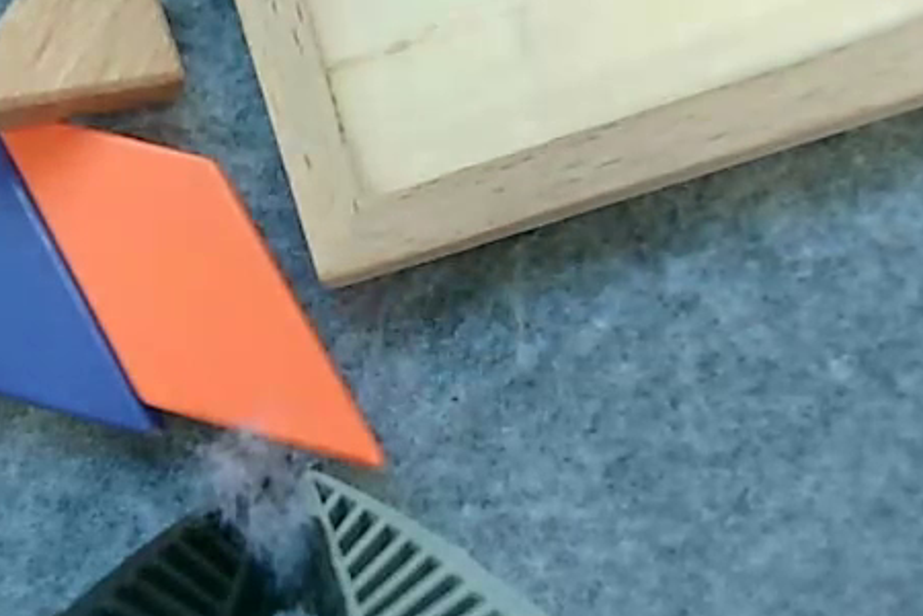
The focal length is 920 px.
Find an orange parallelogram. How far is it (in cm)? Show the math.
Position in the image: (212, 335)
Endpoints: (112, 344), (270, 253)
Span in the image = √((270 − 112)² + (344 − 253)²) = 182 px
True span ≈ 2.5 cm
Distance = focal length × true span ÷ span in the image = 920 × 2.5 ÷ 182 = 12.6 cm
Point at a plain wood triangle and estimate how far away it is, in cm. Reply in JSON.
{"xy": [78, 44], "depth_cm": 12.6}
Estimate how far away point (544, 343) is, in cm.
13.1
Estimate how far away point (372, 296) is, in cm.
13.4
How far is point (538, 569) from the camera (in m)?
0.130
